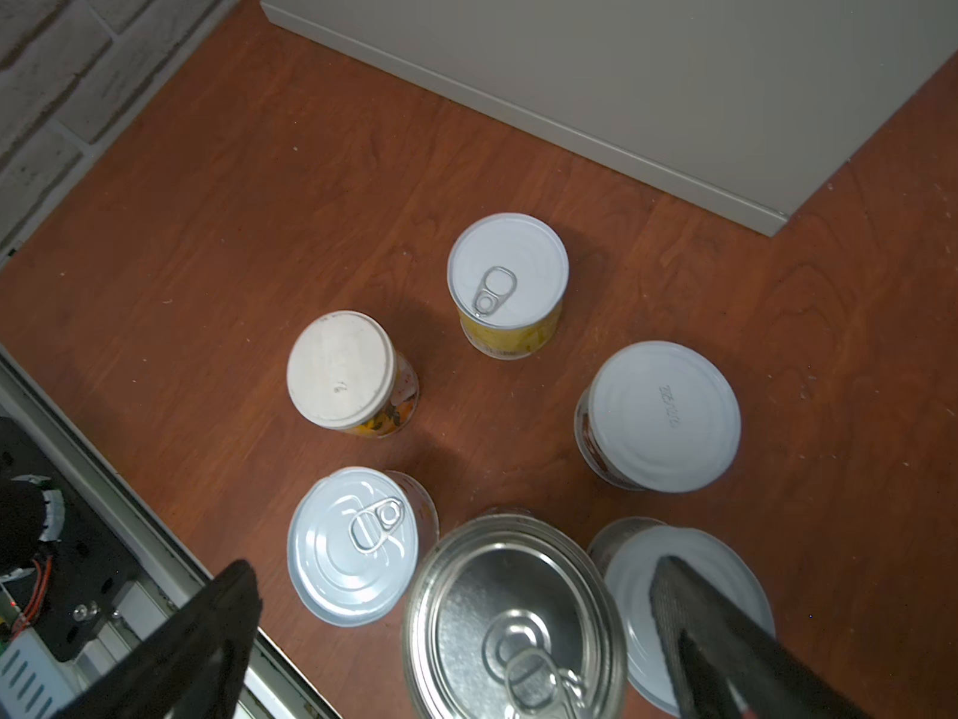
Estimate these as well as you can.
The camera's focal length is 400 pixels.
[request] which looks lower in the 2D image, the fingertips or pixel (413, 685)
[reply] Pixel (413, 685)
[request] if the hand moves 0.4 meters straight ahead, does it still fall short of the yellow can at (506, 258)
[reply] No
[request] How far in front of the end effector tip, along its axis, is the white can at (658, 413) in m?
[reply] 0.115
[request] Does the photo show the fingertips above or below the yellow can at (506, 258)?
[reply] Below
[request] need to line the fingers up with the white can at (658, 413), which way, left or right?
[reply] right
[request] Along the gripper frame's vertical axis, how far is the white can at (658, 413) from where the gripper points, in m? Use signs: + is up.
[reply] -0.037
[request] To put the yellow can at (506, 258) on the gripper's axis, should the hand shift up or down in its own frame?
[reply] up
